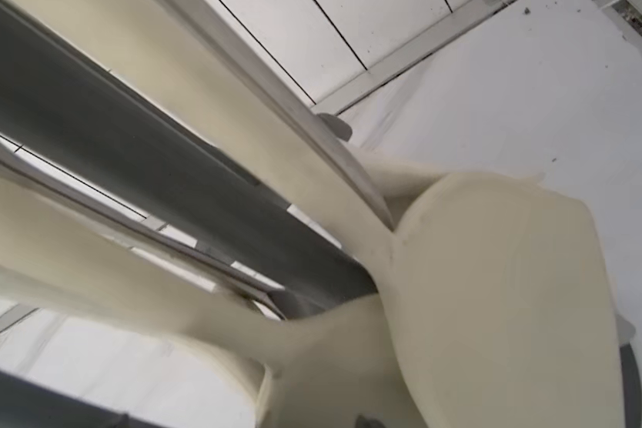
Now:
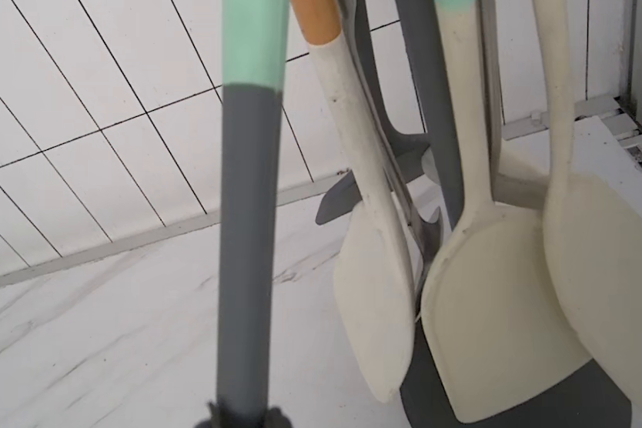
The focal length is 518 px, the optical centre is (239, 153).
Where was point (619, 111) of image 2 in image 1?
out of view
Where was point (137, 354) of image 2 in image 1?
hidden
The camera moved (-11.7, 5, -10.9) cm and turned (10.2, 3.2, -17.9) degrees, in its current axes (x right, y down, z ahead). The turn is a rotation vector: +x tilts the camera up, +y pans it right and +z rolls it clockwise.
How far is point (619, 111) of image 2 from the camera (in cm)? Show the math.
Same point in image 1: out of view, so can't triangulate
Depth by eye: about 48.8 cm
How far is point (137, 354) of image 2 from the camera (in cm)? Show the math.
Same point in image 1: hidden, so can't triangulate
Depth by eye: about 50.1 cm
